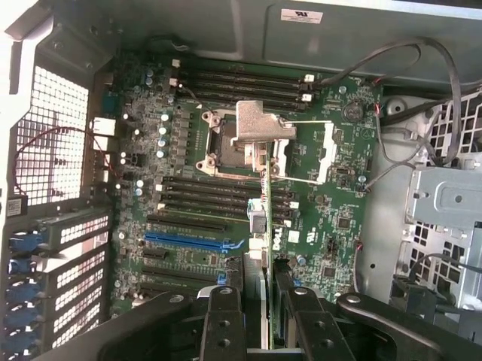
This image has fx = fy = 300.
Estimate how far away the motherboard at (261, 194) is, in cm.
34.0
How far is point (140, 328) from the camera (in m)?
0.084
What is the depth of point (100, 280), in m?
0.333
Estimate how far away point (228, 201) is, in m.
0.333
